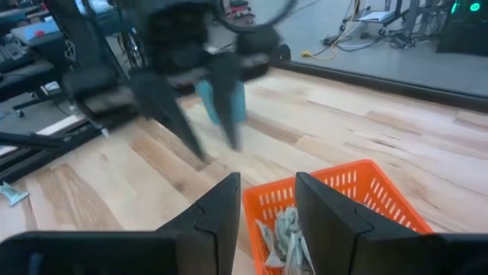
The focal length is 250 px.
Report the distance the orange bin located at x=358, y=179 lies ahead of the fingertips along the gripper's heading. (in centimetres) Roughly is fine. Don't use digits. Answer: sixteen centimetres
I need to center on the orange bin. Shift left or right? Answer: right
